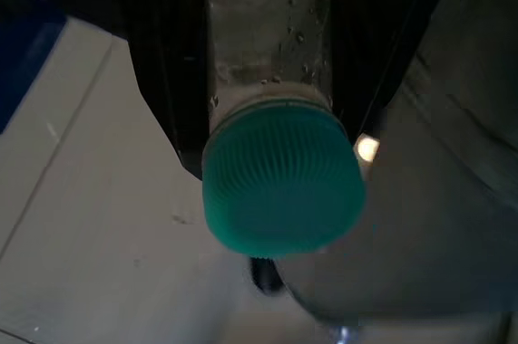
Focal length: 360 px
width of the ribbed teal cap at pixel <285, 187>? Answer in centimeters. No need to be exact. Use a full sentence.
The width of the ribbed teal cap at pixel <285, 187> is 3 centimeters.
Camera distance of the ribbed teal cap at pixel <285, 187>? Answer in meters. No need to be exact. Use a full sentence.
The camera sees the ribbed teal cap at pixel <285, 187> at a depth of 0.06 meters.
